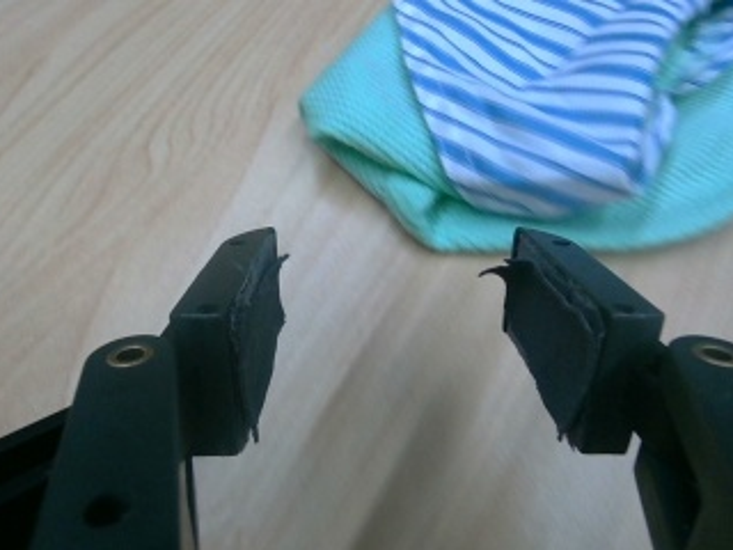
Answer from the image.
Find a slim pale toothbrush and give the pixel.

no slim pale toothbrush in this image

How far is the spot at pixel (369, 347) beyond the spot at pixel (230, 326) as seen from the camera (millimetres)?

58 millimetres

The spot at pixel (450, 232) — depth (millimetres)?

145 millimetres

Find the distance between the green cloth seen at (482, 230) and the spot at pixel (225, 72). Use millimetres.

115 millimetres

